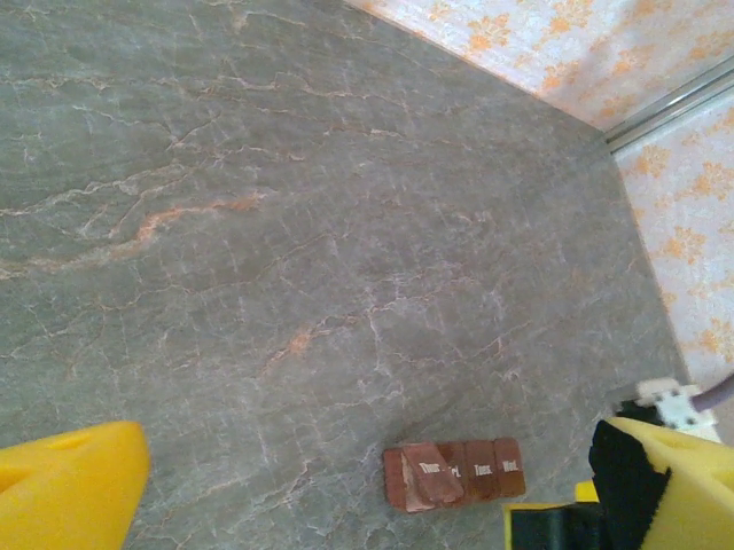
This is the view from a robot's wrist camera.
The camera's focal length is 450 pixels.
Operator: For my depth test, please say which of the containers at [482, 470] and the surface at [100, 205] is the farther object.
Robot: The containers at [482, 470]
Operator: The surface at [713, 190] — depth?
Robot: 63.0 centimetres
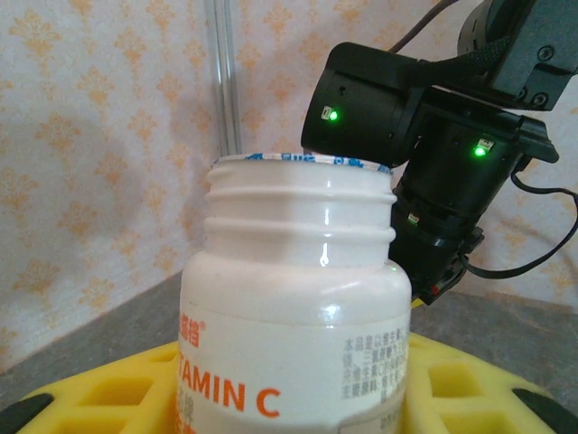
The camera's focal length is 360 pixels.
Operator: For my depth test, please say which of the bottle at [298, 316] and the surface at [464, 232] is the farther object.
Robot: The surface at [464, 232]
Operator: The surface at [391, 166] — depth?
Robot: 21.6 centimetres
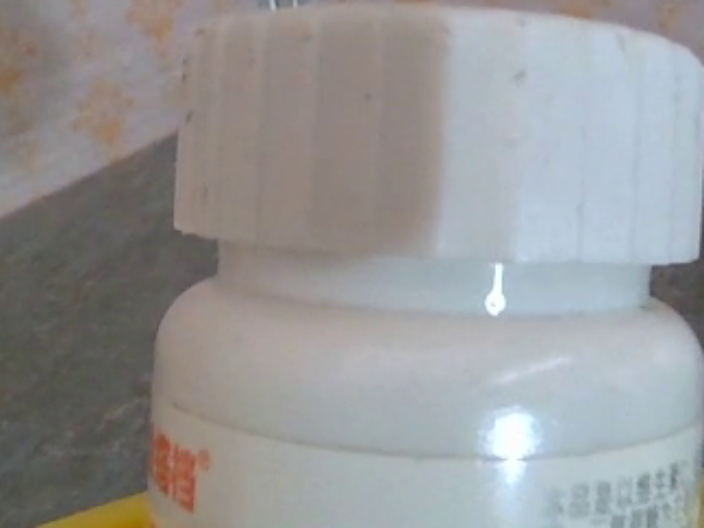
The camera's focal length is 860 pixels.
Operator: For my depth test, please say which of the surface at [144, 313] and the white vitamin bottle at [429, 433] is the farther object.
Robot: The surface at [144, 313]
Operator: The surface at [676, 444] — depth?
Robot: 6.2 centimetres
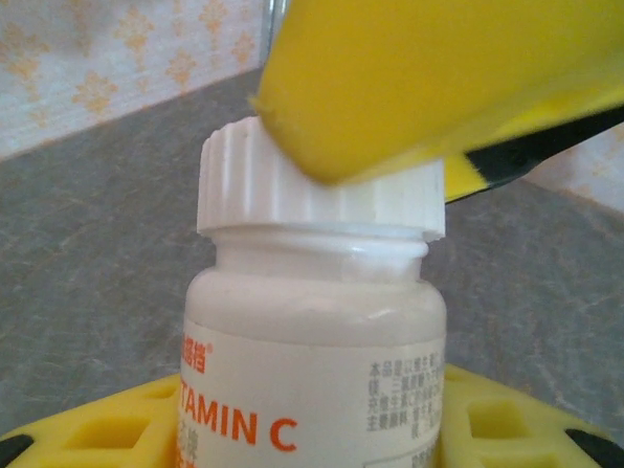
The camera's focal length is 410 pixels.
Operator: For my depth test, please say which of the surface at [209, 66] and the surface at [548, 408] is the farther object.
Robot: The surface at [209, 66]
Operator: The surface at [79, 92] — depth?
Robot: 47.3 centimetres
